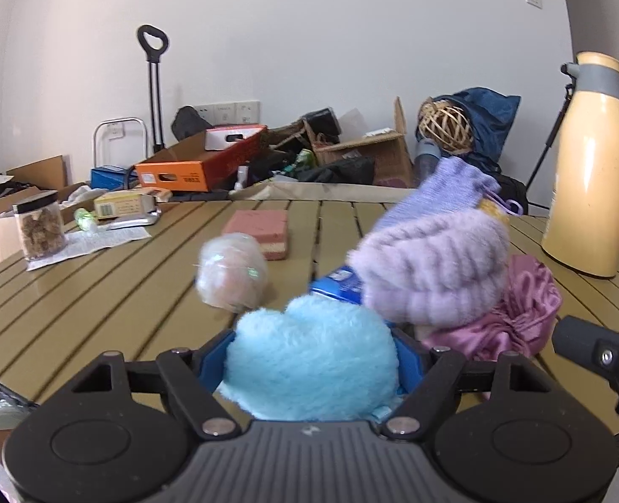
Say the depth of the shiny purple cloth located at x=521, y=312.
180 millimetres

Say the depth of the fluffy blue puff located at x=310, y=363.
110 millimetres

Say the depth of the wrapped pink ball located at x=232, y=270.
235 millimetres

Say the depth of the fuzzy purple roll located at x=433, y=266.
160 millimetres

Say the depth of the table located at x=103, y=287.
290 millimetres

Say the depth of the small blue box located at x=338, y=285.
241 millimetres

